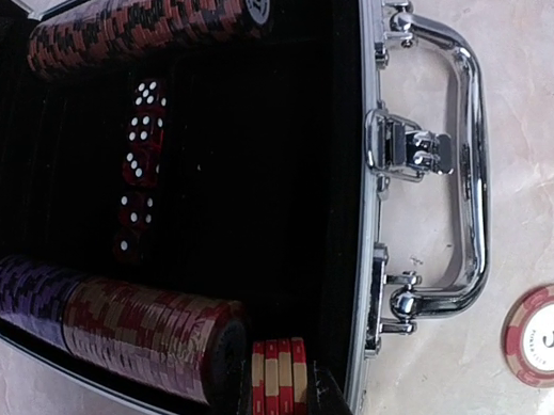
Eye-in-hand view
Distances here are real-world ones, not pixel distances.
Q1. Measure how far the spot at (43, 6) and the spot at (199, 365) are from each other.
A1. about 31.5 cm

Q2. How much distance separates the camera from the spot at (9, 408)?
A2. about 20.9 cm

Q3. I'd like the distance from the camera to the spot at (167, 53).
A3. about 15.6 cm

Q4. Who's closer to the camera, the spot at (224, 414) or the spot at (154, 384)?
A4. the spot at (224, 414)

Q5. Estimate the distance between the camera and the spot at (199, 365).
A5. about 10.9 cm

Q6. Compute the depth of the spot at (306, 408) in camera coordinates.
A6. about 7.3 cm

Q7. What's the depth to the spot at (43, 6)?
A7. about 24.8 cm

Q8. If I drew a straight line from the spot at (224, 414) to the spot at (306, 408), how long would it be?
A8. about 1.8 cm

